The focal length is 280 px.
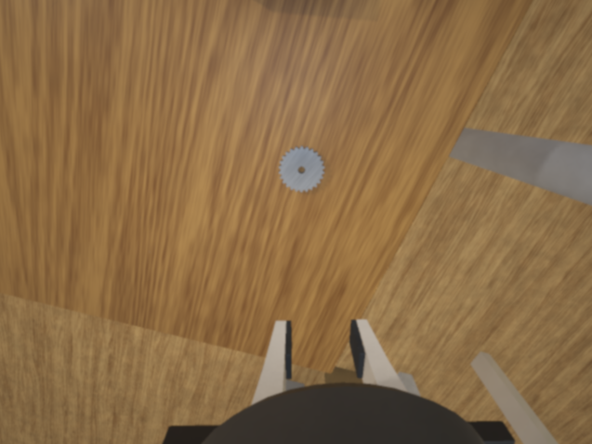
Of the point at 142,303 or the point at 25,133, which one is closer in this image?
the point at 25,133

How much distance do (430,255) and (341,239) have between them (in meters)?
0.902

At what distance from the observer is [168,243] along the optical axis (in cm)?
35.9

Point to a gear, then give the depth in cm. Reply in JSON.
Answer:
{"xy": [296, 163], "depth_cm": 30.8}

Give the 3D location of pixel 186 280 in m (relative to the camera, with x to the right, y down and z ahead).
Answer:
(-0.150, 0.080, 0.380)

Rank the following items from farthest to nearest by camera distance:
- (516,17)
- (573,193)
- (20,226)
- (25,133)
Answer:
(573,193) → (20,226) → (25,133) → (516,17)

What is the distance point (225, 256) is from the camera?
36.6cm

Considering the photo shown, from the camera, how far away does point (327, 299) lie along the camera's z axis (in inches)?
15.40

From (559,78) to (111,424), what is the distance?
2528 mm

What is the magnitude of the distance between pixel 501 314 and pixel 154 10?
5.053 ft

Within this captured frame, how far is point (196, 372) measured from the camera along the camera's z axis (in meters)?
1.379

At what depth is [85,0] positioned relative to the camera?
259 millimetres

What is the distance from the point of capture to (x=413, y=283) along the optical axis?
3.804 ft

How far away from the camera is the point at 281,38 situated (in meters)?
0.269

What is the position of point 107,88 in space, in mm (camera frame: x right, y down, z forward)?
(-196, -139, 288)

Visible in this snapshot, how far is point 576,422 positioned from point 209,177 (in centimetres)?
231.3

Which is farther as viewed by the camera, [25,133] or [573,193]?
[573,193]

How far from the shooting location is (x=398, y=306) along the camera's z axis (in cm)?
120.5
